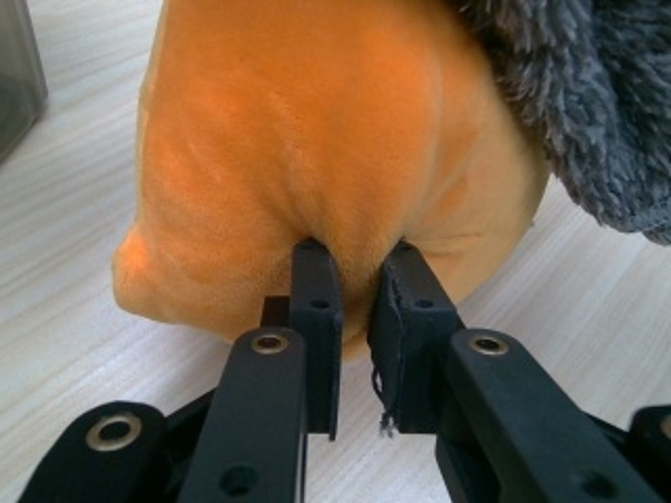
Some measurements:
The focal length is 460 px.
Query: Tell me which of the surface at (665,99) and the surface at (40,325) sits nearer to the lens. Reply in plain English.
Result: Between the surface at (665,99) and the surface at (40,325), the one that comes first in depth is the surface at (665,99).
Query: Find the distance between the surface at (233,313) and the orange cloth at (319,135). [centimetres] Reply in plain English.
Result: The distance of the surface at (233,313) from the orange cloth at (319,135) is about 4.7cm.
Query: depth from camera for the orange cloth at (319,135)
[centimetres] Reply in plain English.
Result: In camera coordinates, the orange cloth at (319,135) has a depth of 10.5cm.
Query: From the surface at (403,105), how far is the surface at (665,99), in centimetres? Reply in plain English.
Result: Straight-line distance, the surface at (403,105) to the surface at (665,99): 5.6cm.
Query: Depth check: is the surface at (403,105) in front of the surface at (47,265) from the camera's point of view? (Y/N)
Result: Y.
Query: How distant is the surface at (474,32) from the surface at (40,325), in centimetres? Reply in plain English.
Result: The 3D distance between the surface at (40,325) and the surface at (474,32) comes to 16.5cm.
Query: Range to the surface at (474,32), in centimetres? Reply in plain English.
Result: The distance from the camera to the surface at (474,32) comes out to 8.9cm.
